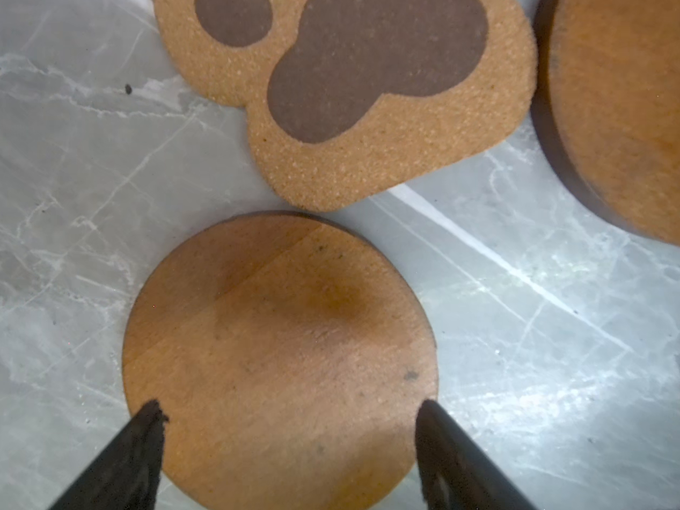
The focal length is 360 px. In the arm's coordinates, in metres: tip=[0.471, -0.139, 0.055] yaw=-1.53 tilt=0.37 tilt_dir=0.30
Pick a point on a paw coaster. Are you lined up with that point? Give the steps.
Paw coaster: at (341, 16)
Spot straight below the gripper: (295, 365)
Offset right in the image ≈ 0.014 m
Offset up in the image ≈ 0.106 m
Image right, in the arm's axes = (cos(yaw), sin(yaw)) = (cos(-1.53), sin(-1.53)) = (0.041, -0.999)
Image up, in the arm's axes = (-sin(yaw), cos(yaw)) = (0.999, 0.041)
Move = offset right × image right + offset up × image up = 0.014 × (0.041, -0.999) + 0.106 × (0.999, 0.041) = (0.106, -0.010) m
Target = tip + move = (0.471, -0.139) + (0.106, -0.010) = (0.577, -0.149) m
Distance to move = √(0.106² + (-0.010)²) = 0.106 m
Lined up (within 0.02 m)? 0.106 ≥ 0.02, so no
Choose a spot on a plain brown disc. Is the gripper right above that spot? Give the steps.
Plain brown disc: at (279, 345)
Spot straight below the gripper: (295, 365)
Offset right in the image ≈ -0.006 m
Offset up in the image ≈ 0.006 m
Image right, in the arm's axes = (cos(yaw), sin(yaw)) = (cos(-1.53), sin(-1.53)) = (0.041, -0.999)
Image up, in the arm's axes = (-sin(yaw), cos(yaw)) = (0.999, 0.041)
Move = offset right × image right + offset up × image up = -0.006 × (0.041, -0.999) + 0.006 × (0.999, 0.041) = (0.006, 0.006) m
Target = tip + move = (0.471, -0.139) + (0.006, 0.006) = (0.477, -0.133) m
Distance to move = √(0.006² + 0.006²) = 0.008 m
Lined up (within 0.02 m)? 0.008 < 0.02, so yes
